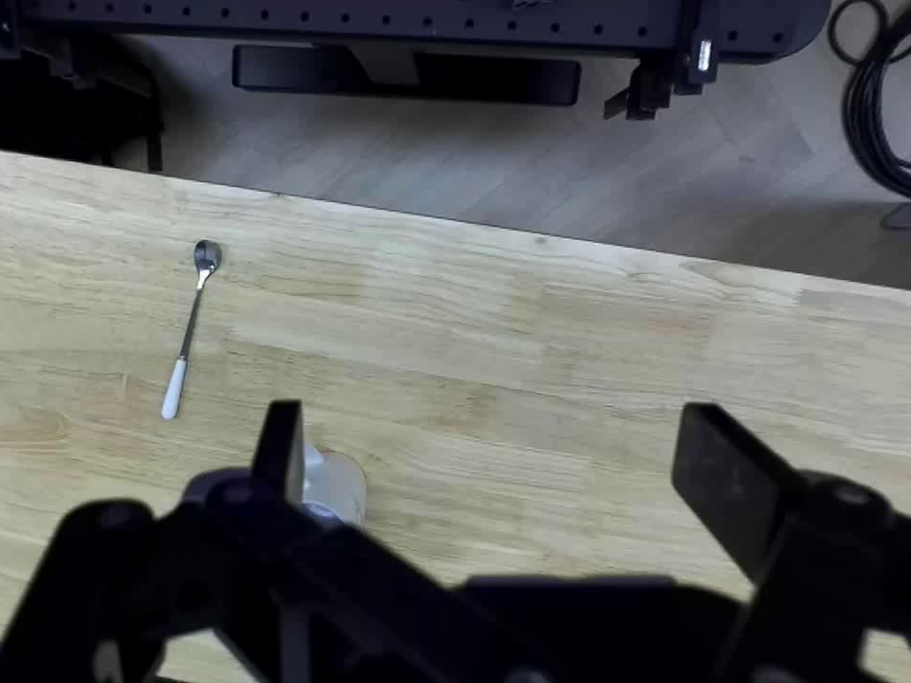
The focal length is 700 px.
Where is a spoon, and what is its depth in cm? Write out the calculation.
Location: (205, 248)
Edges: (175, 415), (210, 241)
Size in pixels = √((210 - 175)² + (415 - 241)²) = 177 px
True size ≈ 17.0 cm
Distance = focal length · true size / size in pixels = 700 · 17.0 / 177 = 67.2 cm
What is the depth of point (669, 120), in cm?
119.1
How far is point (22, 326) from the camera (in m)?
0.670
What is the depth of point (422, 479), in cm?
65.4
